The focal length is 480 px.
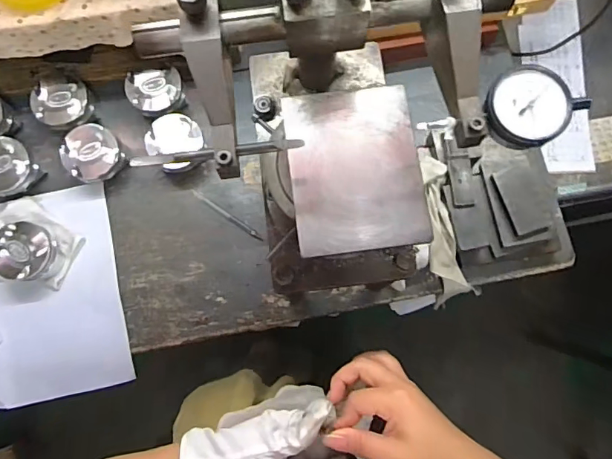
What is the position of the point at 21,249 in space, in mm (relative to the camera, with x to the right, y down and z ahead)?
(-383, 26, 641)

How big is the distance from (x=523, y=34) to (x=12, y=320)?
918 millimetres

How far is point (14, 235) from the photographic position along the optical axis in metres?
0.644

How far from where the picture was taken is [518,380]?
57.10 inches

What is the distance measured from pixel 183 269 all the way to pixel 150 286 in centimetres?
5.2

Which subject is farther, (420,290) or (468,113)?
(420,290)

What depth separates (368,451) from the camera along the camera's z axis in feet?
1.248

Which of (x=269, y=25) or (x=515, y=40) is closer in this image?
(x=269, y=25)

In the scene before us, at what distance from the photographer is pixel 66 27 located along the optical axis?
1.977 feet

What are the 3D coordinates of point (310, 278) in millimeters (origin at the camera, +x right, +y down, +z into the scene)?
(4, 48, 458)

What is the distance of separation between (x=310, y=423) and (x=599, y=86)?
2.372ft

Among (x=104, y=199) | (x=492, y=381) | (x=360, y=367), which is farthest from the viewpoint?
(x=492, y=381)

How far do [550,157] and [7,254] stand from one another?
32.06 inches

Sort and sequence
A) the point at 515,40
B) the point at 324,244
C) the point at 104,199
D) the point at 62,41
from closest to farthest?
1. the point at 324,244
2. the point at 62,41
3. the point at 104,199
4. the point at 515,40

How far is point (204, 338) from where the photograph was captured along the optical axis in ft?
2.201

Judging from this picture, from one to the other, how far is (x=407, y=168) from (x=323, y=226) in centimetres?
8.0

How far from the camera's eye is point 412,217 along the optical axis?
0.362m

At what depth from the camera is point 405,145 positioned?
373 millimetres

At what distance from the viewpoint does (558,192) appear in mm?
756

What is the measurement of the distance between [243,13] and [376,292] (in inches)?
17.35

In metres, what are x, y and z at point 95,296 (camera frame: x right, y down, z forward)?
(-0.301, 0.096, 0.681)

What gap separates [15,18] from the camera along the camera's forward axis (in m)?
0.585
